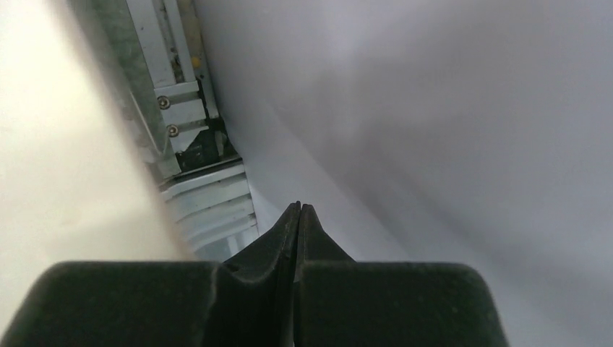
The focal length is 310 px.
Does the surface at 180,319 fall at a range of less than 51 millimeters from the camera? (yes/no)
Yes.

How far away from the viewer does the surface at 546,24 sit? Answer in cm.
6.3 centimeters.

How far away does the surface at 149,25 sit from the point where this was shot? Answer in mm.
Somewhere near 267 millimeters.

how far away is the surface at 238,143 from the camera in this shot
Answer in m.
0.333 meters.

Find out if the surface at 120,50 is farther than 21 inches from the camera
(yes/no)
No.

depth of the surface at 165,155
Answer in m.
0.308 meters from the camera.

